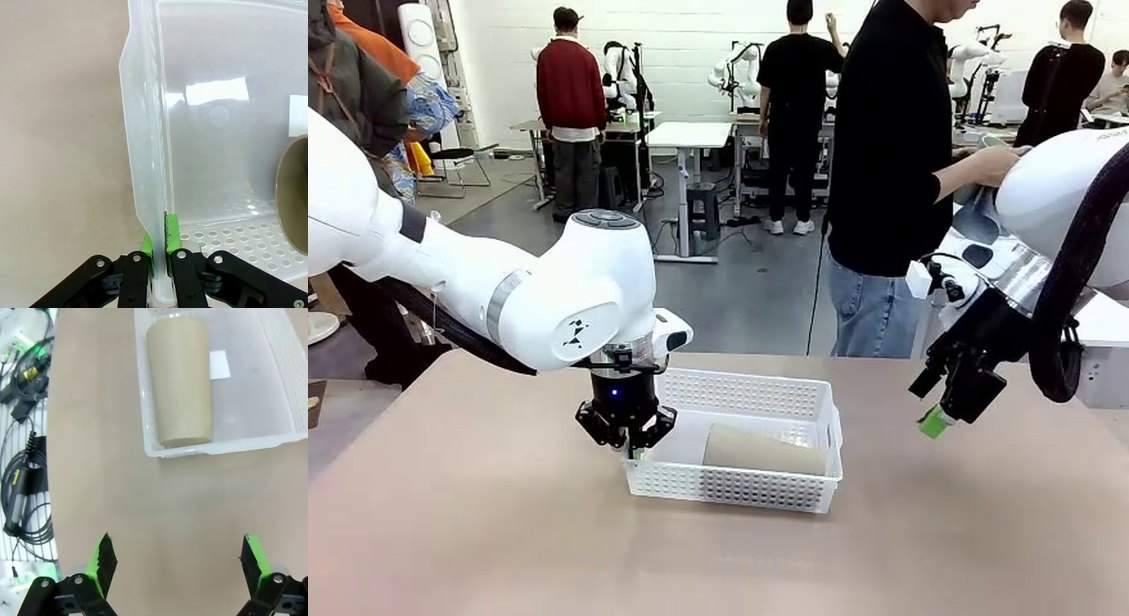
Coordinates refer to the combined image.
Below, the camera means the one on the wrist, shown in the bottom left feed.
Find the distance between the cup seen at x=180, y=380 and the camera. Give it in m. I'd estimate 0.250 m.
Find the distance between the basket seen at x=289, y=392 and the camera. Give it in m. I'd estimate 0.294 m.
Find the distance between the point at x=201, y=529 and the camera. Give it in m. I'd estimate 0.293 m.
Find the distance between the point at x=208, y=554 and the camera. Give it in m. I'd estimate 0.285 m.
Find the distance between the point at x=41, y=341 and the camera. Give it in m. I'd estimate 0.593 m.
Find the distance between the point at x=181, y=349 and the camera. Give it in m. I'd estimate 0.250 m.
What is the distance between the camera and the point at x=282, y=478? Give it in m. Close to 0.279 m.
